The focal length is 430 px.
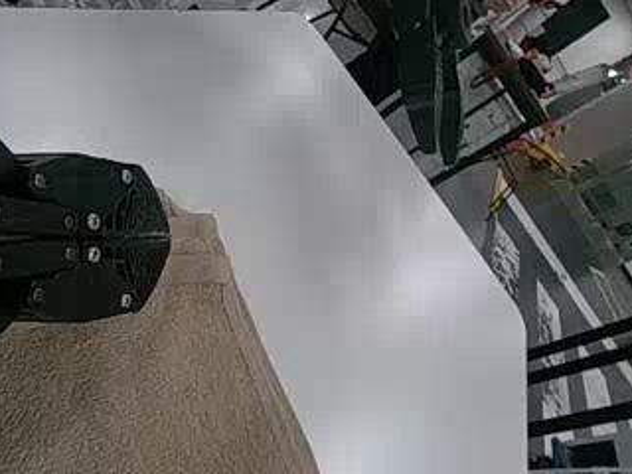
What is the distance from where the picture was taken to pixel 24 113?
0.770 ft

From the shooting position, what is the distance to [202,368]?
22.8cm

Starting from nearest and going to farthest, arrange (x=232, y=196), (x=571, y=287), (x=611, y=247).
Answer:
(x=232, y=196)
(x=571, y=287)
(x=611, y=247)

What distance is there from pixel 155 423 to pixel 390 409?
0.202m

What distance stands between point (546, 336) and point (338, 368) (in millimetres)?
3854

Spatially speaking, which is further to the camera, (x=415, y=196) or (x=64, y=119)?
(x=415, y=196)

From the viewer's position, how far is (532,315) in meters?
3.575

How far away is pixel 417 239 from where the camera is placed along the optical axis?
0.530 meters

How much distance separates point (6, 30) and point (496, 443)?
53.3 cm

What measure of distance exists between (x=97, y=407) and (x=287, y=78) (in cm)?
39.5

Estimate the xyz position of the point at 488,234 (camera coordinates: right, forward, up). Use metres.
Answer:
(1.505, 3.746, 0.026)

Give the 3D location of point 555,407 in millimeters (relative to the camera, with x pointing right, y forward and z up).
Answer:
(1685, 3008, -1201)

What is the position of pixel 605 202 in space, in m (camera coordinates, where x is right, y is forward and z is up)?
(4.717, 6.977, 0.565)

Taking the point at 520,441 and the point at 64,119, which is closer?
the point at 64,119

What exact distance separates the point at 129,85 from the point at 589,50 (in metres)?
6.711

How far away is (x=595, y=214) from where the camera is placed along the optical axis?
7112mm

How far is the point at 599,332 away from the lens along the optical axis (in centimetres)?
172.8

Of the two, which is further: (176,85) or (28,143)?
(176,85)

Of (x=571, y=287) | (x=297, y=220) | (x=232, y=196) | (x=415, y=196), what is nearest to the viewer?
(x=232, y=196)

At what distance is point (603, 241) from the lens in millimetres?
7358

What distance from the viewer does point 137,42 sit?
32.9 centimetres

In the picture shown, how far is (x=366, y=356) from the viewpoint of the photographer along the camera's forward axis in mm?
353

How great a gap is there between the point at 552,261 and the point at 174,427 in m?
5.788
